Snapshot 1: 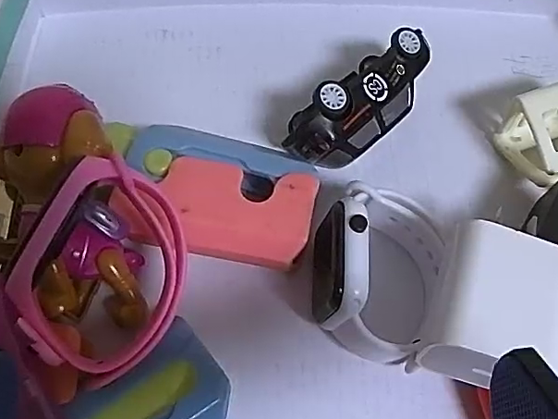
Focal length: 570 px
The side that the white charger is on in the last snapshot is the right.
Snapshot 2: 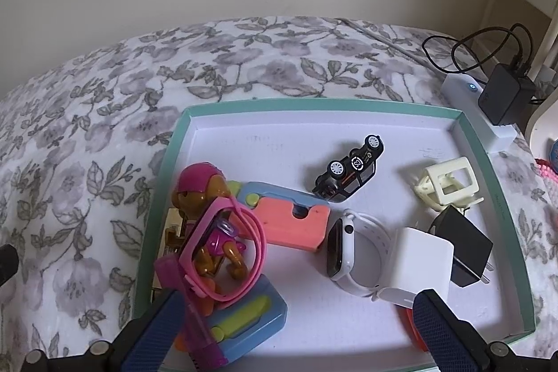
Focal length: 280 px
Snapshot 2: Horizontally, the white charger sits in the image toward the right.
